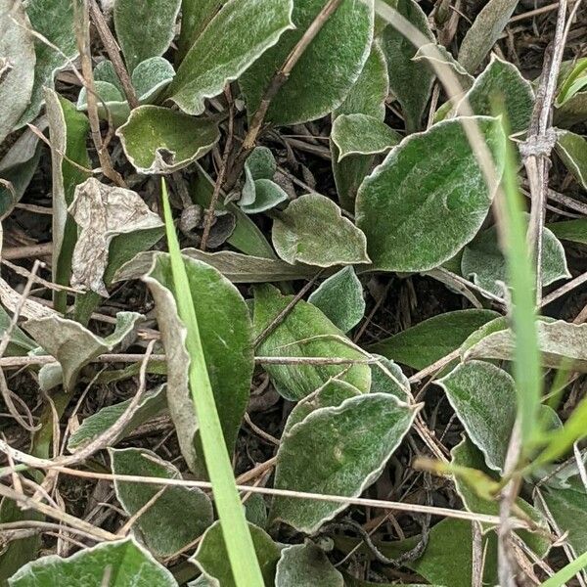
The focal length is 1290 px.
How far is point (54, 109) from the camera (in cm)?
17.9
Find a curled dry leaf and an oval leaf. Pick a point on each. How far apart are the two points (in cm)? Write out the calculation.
Curled dry leaf: pixel (103, 227), depth ≈ 18.2 cm
Oval leaf: pixel (215, 345), depth ≈ 17.0 cm
Gap in the image plane ≈ 2.3 cm
Depth gap = 18.2 - 17.0 = 1.2 cm
Distance = sqrt(gap in the image plane^2 + depth gap^2) = sqrt(2.3^2 + 1.2^2) = 2.6 cm
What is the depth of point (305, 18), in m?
0.182
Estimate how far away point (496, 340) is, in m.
0.172
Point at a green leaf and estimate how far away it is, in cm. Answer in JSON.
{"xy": [208, 400], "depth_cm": 15.2}
